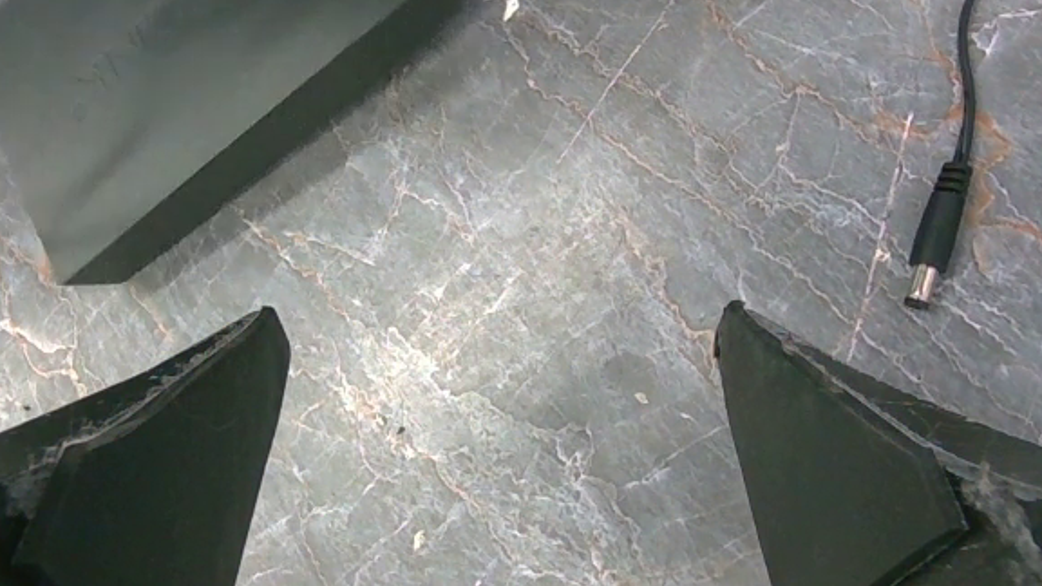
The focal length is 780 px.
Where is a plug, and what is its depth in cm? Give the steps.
Location: (936, 239)
Edge pixels: (912, 308), (961, 162)
Apparent span = √((961 - 912)² + (308 - 162)²) = 154 px
True span ≈ 3.7 cm
Depth = focal length · true span / apparent span = 780 · 3.7 / 154 = 18.7 cm
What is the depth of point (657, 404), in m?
0.202
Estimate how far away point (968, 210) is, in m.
0.184
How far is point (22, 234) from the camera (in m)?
0.300
